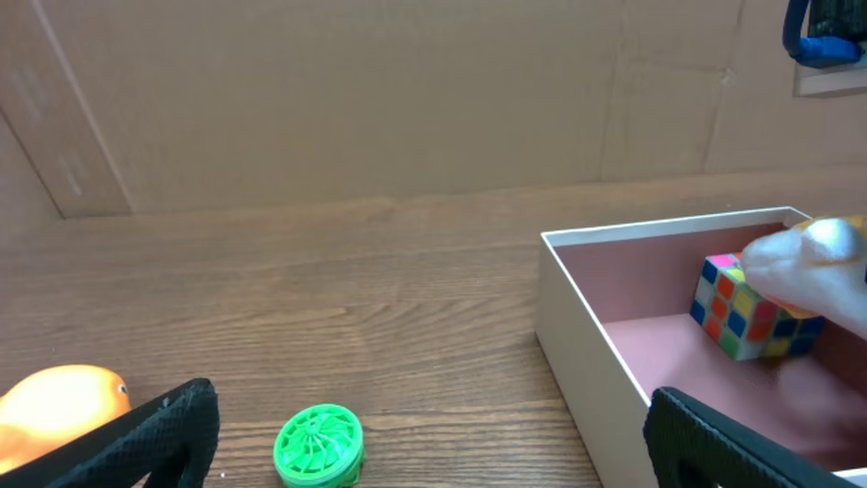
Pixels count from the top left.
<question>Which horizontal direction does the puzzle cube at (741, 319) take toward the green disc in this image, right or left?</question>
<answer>left</answer>
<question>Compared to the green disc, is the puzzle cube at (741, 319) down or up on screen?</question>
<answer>up</answer>
